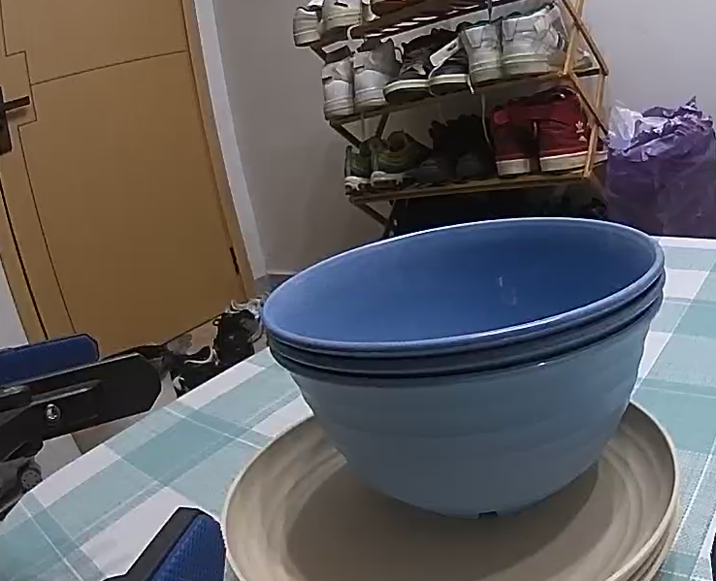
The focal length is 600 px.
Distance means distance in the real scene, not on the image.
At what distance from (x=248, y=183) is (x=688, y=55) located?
5.544 ft

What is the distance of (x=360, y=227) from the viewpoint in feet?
6.55

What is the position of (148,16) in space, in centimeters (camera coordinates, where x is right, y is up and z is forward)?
(-80.9, 101.5, 195.3)

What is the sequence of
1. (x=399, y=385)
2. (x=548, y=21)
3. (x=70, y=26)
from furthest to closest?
(x=70, y=26)
(x=548, y=21)
(x=399, y=385)

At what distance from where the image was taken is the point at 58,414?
0.524ft

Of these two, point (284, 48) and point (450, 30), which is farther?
point (284, 48)

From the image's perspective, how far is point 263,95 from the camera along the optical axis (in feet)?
6.89

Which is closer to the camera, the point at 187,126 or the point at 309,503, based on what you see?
the point at 309,503

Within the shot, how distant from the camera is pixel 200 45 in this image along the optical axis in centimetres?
211.6

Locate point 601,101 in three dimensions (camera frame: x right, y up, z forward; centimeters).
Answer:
(52.7, 43.8, 121.5)

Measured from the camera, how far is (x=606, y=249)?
260mm

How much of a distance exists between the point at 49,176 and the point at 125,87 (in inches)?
16.19

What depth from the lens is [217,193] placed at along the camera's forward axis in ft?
7.38

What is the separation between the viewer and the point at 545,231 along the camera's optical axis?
0.30m

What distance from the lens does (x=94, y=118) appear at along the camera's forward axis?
1873 mm

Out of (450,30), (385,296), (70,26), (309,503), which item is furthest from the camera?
(70,26)

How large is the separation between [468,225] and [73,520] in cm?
31.0

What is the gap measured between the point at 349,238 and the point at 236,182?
1.918ft

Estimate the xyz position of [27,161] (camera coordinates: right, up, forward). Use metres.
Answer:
(-1.108, 0.441, 1.726)

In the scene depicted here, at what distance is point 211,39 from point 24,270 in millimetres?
1098

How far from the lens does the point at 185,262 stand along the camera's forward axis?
2.17 metres

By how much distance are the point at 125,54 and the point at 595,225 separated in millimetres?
2084

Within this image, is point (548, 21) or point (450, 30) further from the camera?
point (450, 30)
